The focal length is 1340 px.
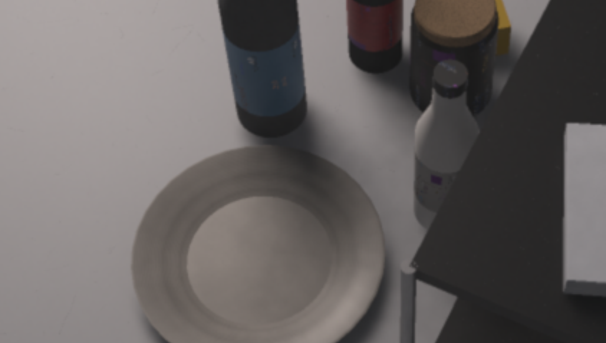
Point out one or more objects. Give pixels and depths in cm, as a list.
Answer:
- jar [454,33]: 128.9 cm
- plate [257,257]: 133.1 cm

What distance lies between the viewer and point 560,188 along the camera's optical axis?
104.1 centimetres

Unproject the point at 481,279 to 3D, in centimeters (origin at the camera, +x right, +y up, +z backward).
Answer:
(13.4, -8.1, -100.3)

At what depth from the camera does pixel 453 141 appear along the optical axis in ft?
3.962

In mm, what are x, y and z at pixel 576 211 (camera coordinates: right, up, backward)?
(207, -31, -1005)

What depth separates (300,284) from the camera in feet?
4.304

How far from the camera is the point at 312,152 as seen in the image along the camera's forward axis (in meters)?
1.398

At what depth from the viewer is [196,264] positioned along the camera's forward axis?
1331 millimetres

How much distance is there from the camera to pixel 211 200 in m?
1.365

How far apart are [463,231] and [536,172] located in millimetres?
80

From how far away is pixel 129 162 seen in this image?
140.4 cm

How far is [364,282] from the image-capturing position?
1.297 m

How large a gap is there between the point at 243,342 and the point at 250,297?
0.051 meters
